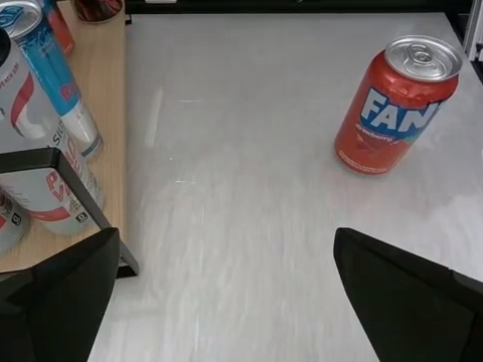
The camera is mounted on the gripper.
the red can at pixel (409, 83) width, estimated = 6cm
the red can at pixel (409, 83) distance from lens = 24cm
